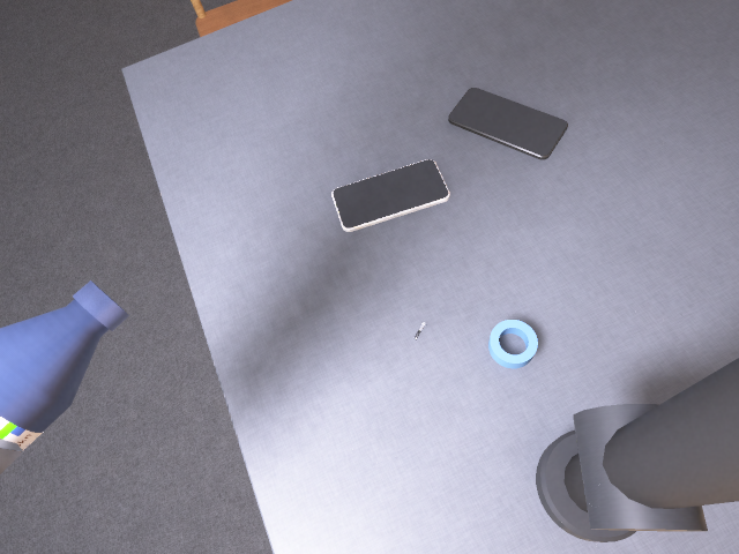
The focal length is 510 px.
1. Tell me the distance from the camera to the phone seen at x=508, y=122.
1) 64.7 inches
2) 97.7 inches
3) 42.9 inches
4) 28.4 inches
4)
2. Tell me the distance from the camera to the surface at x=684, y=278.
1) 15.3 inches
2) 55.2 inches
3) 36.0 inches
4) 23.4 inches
4)
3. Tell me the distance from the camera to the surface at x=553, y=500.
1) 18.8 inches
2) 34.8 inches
1)
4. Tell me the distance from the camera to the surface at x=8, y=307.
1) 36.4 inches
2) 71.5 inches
2)
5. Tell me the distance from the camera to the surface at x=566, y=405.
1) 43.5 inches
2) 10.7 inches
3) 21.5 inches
3)
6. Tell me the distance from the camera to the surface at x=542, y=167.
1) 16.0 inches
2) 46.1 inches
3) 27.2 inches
3)
